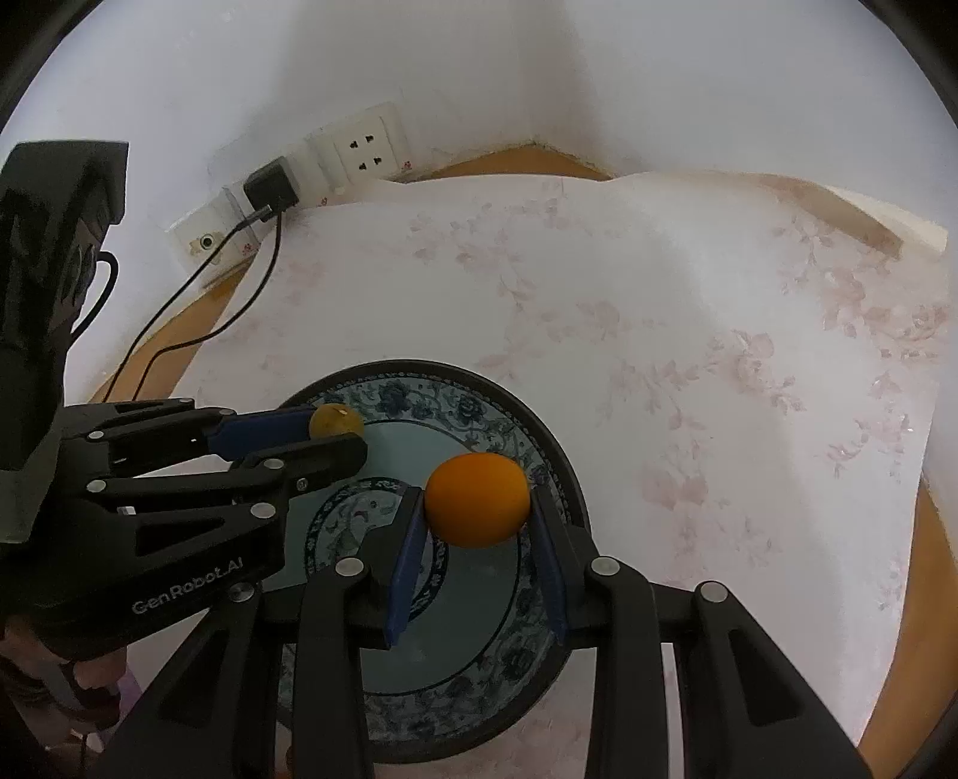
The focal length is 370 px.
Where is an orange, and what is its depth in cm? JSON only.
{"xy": [477, 496], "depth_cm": 10.7}
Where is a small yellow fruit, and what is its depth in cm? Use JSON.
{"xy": [334, 417], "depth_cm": 14.9}
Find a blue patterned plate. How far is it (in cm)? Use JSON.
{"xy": [477, 655], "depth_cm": 11.2}
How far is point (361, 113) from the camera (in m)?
0.262
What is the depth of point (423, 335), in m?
0.208
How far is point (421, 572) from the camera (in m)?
0.134
